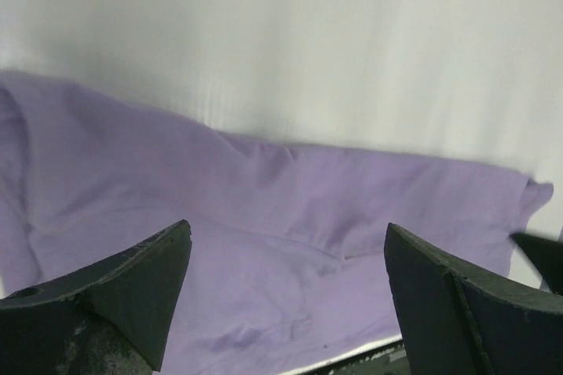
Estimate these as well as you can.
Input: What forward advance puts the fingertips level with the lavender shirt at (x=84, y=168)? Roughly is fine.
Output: approx. 0.05 m
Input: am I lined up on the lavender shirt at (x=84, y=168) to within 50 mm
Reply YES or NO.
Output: NO
